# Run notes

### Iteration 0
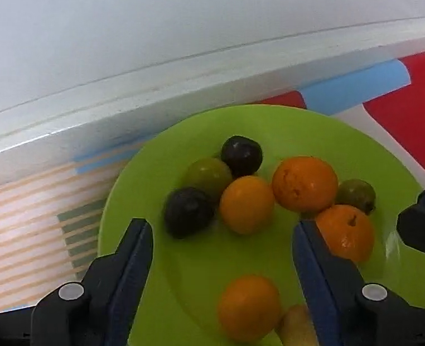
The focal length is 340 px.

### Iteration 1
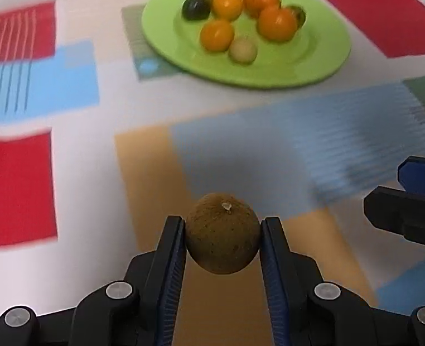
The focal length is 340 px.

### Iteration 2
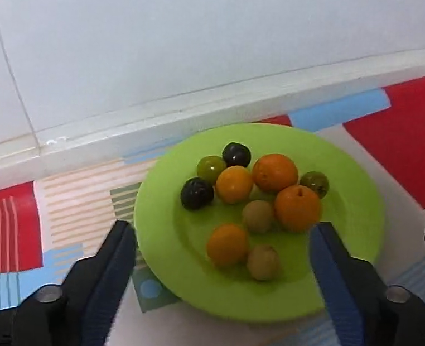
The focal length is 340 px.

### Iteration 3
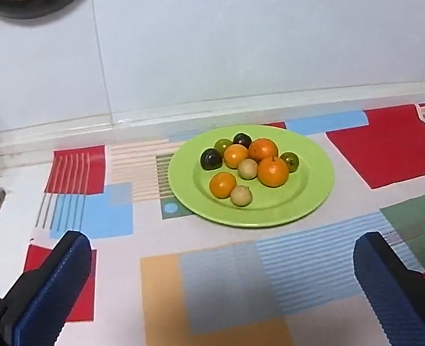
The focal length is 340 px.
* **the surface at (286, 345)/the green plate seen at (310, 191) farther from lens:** the green plate seen at (310, 191)
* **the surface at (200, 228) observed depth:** 39.6 centimeters
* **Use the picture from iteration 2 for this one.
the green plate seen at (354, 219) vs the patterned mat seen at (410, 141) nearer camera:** the green plate
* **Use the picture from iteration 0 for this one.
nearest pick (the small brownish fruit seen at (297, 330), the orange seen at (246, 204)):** the small brownish fruit
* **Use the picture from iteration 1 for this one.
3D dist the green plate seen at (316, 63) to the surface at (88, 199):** 23.1 centimeters
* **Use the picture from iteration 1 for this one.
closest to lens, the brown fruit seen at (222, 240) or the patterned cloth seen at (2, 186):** the brown fruit
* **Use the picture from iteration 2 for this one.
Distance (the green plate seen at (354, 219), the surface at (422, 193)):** 10.0 centimeters
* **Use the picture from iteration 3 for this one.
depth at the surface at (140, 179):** 47.6 centimeters
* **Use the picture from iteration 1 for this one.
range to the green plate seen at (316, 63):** 30.0 centimeters
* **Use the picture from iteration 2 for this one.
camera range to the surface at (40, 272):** 26.8 centimeters
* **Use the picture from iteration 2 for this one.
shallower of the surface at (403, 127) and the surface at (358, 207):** the surface at (358, 207)
